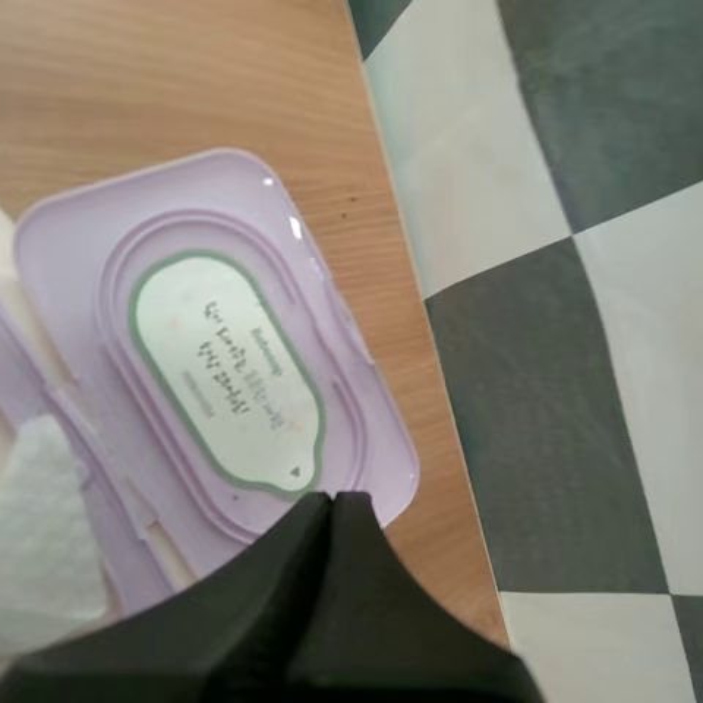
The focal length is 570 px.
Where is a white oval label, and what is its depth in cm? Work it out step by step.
Location: (230, 368)
Edge pixels: (179, 408), (286, 346)
Apparent span = √((286 - 179)² + (408 - 346)²) = 124 px
Real span ≈ 4.7 cm
Distance from the camera = focal length · real span / apparent span = 570 · 4.7 / 124 = 21.6 cm
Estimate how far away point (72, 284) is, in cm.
19.0
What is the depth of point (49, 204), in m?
0.194
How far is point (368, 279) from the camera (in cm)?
27.1
